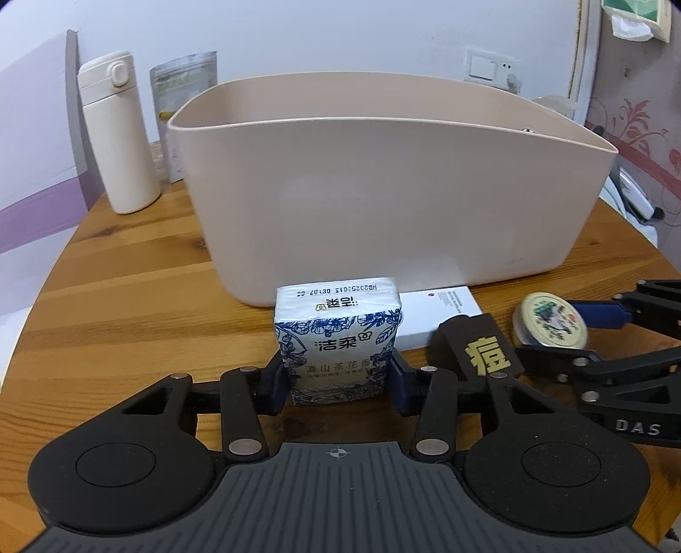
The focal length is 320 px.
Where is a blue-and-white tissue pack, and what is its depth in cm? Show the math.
Position in the image: (339, 345)
Edge pixels: (279, 346), (395, 337)
Size in the image = sqrt((395 - 279)^2 + (346 - 337)^2) = 116 px
True size ≈ 4.4 cm
Distance from the camera = focal length * true size / size in the image = 320 * 4.4 / 116 = 12.1 cm
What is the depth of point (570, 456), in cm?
4.7
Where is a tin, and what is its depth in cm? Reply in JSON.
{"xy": [549, 321], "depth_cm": 16.0}
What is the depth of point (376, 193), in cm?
13.7
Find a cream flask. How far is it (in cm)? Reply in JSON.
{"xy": [115, 132], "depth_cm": 23.5}
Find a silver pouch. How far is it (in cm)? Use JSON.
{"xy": [183, 85], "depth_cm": 29.2}
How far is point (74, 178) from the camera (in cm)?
40.2
